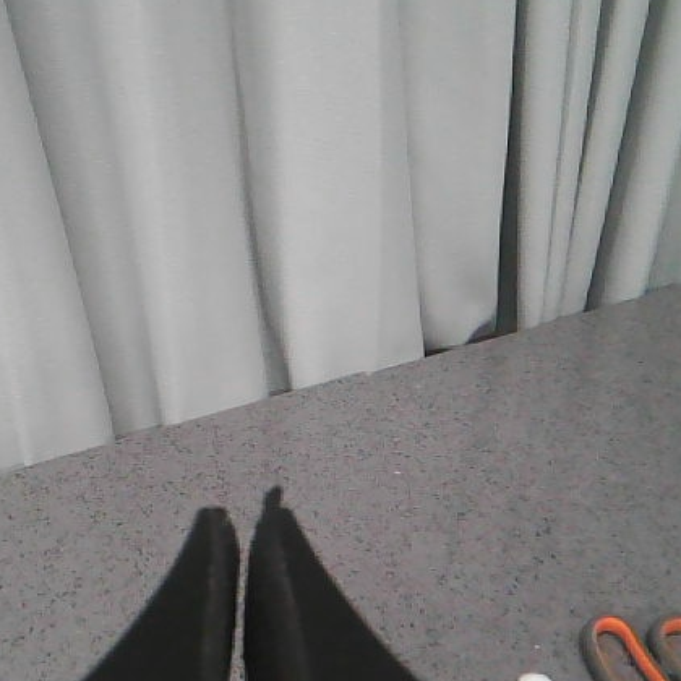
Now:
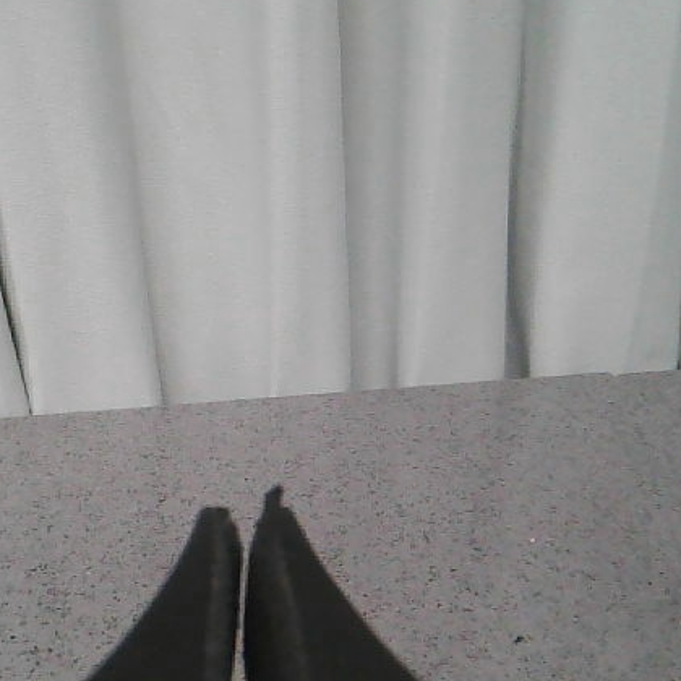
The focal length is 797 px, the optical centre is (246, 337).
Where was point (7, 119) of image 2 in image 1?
out of view
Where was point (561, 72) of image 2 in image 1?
[274, 88]
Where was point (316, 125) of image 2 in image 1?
[14, 179]
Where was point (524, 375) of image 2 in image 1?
[286, 387]
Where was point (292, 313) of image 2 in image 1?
[29, 379]
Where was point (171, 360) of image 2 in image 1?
out of view
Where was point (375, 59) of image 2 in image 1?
[71, 91]
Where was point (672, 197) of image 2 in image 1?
[397, 200]
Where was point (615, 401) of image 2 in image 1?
[371, 406]
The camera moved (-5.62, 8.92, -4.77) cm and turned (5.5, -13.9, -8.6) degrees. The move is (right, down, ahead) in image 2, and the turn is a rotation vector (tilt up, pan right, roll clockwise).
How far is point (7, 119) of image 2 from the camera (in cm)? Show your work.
In image 1: out of view, so can't triangulate
Depth by eye ≈ 53.7 cm
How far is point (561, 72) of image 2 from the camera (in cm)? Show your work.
In image 1: (274, 88)
Lens distortion: small
Corrected for the turn = (274, 88) rotated by (-5.5, 13.9, 8.6) degrees = (502, 183)
Disparity in y = 183 − 72 = 111 px
Pixels from centre = 183 − 337 = -154 px
Depth = (focal length × move down − pixels from centre × move ahead) ÷ disparity = (797 × 8.92 − (-154) × (-4.77)) ÷ 111 = (7109.24 − 734.58) ÷ 111 = 6374.66 ÷ 111 = 57.4 cm
